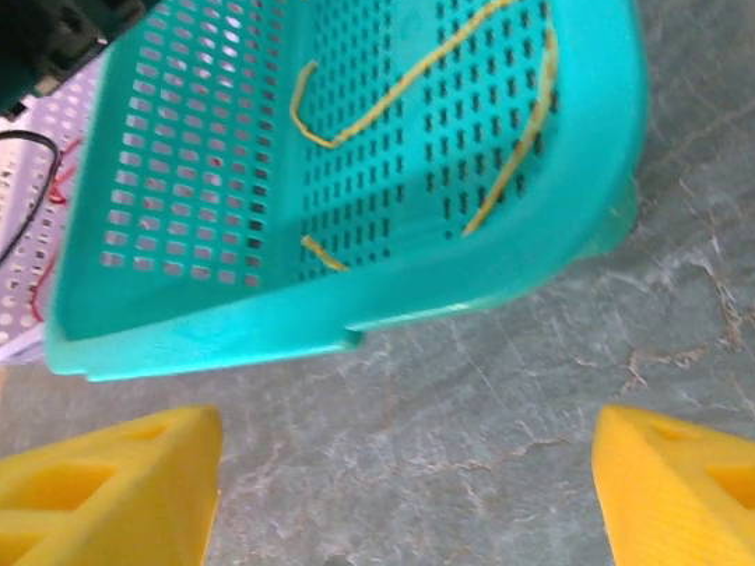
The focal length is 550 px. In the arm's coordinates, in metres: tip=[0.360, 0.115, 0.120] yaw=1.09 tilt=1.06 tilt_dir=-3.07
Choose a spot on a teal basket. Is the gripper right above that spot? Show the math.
Teal basket: pixel (188, 273)
Spot straight below the gripper: (644, 435)
Gap right in the image: about -0.192 m
Gap up in the image: about 0.079 m
Image right, in the arm's axes = (cos(yaw), sin(yaw)) = (cos(1.09), sin(1.09)) = (0.462, 0.887)
Image up, in the arm's axes = (-sin(yaw), cos(yaw)) = (-0.887, 0.462)
Move = gap right * image right + gap up * image up = -0.192 * (0.462, 0.887) + 0.079 * (-0.887, 0.462) = (-0.159, -0.134) m
Target = tip + move = (0.360, 0.115) + (-0.159, -0.134) = (0.201, -0.019) m
Length of the move = sqrt((-0.159)^2 + (-0.134)^2) = 0.208 m
Lined up (within 0.02 m)? 0.208 >= 0.02, so no
